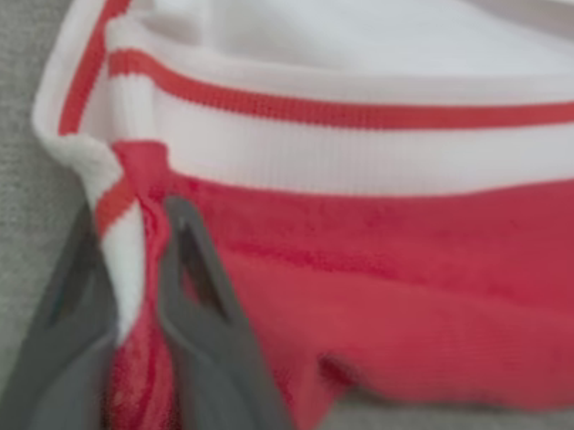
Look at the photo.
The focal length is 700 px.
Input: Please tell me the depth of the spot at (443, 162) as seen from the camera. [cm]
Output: 11.4 cm
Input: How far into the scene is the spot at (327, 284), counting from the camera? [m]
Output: 0.102 m
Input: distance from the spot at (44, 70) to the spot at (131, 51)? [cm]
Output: 1.6 cm
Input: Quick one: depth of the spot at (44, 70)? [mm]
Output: 109 mm
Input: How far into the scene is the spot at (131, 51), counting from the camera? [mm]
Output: 106 mm
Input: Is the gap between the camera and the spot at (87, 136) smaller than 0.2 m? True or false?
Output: True
